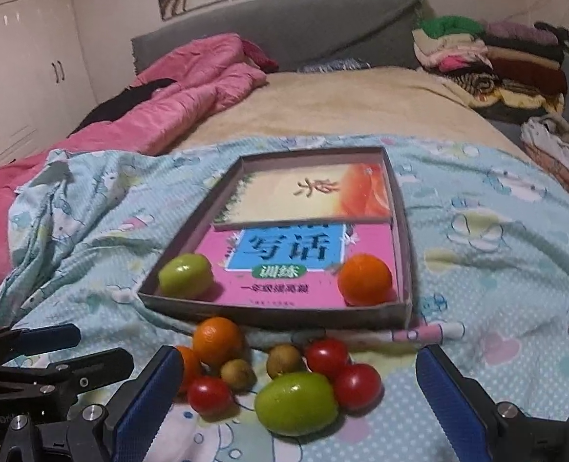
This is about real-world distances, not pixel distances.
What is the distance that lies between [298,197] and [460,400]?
308 mm

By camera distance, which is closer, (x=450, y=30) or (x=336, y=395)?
(x=336, y=395)

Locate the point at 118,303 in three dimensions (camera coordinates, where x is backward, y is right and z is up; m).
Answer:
(-0.251, -0.160, -0.065)

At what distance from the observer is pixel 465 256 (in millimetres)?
238

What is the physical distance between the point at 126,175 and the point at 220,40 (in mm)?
1465

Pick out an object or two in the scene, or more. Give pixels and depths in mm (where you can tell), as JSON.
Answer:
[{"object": "shallow cardboard box", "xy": [277, 312], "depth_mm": 200}, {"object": "green fruit", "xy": [183, 274], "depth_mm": 242}, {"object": "pink quilt", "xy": [188, 88]}, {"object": "orange", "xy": [363, 279], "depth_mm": 203}]

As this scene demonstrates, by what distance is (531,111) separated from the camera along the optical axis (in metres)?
1.06

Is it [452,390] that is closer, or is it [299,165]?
[452,390]

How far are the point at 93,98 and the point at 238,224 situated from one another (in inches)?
115.14

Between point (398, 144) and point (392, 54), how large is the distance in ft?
5.31

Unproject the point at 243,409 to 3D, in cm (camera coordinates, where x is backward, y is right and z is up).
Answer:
(-18.1, -3.0, -12.3)

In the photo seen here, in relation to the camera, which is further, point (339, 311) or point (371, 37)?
point (371, 37)

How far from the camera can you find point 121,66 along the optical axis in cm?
208.3

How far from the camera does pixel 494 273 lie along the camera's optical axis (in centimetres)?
22.7

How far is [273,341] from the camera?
207 mm

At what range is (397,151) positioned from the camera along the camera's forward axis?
452 millimetres

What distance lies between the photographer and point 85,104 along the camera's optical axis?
7.125ft

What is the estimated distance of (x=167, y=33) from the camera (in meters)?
1.81
